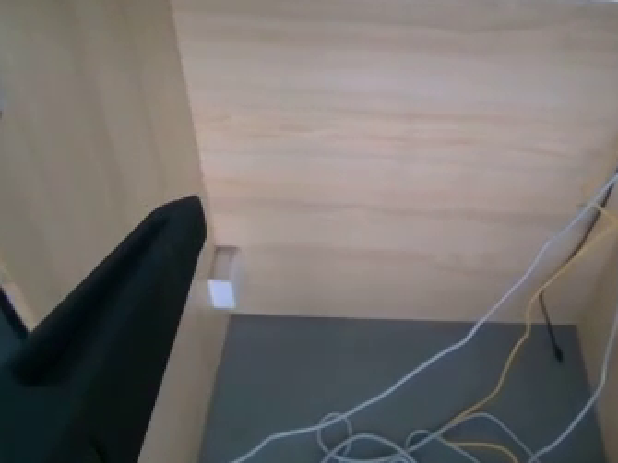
(1) Camera distance of the spot at <240, 50> (m)?
Solution: 0.912
(2) The spot at <508, 163> — depth (m)?
Solution: 1.008
(3) Depth of the spot at <607, 54> from the viewer (m)?
Solution: 0.855
